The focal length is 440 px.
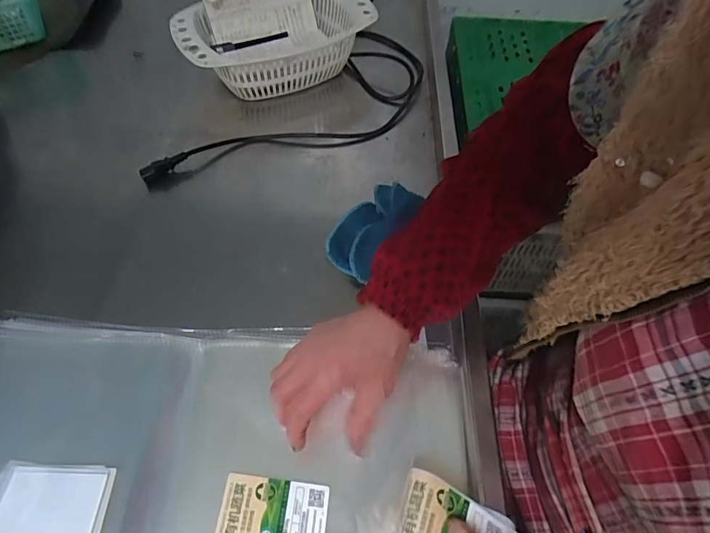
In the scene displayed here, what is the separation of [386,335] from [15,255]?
0.51 m

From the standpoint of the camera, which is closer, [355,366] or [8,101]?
[355,366]

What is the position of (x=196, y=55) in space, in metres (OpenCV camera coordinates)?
(-0.228, -0.301, 0.613)

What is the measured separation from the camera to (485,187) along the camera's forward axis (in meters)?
0.36

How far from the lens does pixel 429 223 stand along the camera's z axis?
37.4 centimetres

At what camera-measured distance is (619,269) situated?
0.24 metres

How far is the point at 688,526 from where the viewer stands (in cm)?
22.4

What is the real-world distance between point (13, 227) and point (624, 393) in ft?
2.30

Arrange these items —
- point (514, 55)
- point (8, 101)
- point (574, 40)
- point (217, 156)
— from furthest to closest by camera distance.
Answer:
point (514, 55)
point (8, 101)
point (217, 156)
point (574, 40)

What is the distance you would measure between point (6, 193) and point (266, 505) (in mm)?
582

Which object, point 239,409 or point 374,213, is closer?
point 239,409

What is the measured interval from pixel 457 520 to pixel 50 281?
1.722 ft

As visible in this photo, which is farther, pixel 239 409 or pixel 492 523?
pixel 239 409

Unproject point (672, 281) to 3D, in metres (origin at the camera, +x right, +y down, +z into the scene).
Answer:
(0.151, 0.007, 0.217)

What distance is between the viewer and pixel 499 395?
1.674 feet

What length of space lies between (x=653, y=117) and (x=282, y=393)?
0.30 meters

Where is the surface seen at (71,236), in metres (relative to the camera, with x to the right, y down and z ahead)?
(-0.375, -0.039, 0.560)

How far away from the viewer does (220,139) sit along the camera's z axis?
0.64 meters

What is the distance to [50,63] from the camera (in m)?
0.75

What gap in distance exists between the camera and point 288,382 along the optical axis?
1.166 feet

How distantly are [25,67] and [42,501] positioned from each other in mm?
741

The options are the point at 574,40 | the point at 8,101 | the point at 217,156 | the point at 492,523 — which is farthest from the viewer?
the point at 8,101

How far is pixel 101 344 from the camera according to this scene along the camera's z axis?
0.44m
